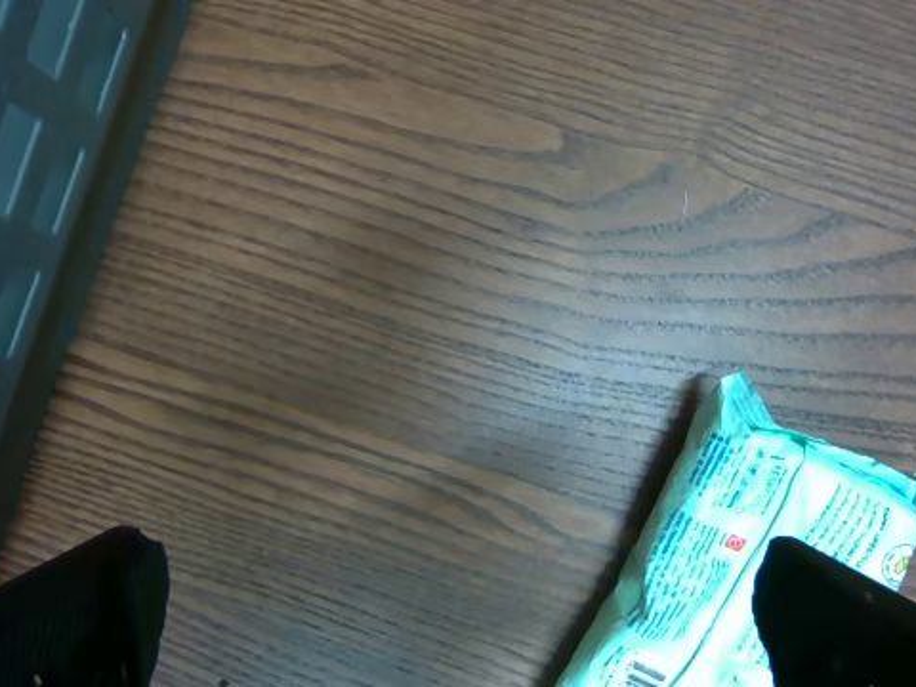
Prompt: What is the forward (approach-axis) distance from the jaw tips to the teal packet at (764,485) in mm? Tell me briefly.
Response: Something like 74mm.

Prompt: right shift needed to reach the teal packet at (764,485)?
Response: yes

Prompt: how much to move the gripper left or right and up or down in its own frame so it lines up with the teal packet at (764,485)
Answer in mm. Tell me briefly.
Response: You'd move 92mm to the right and 45mm down.

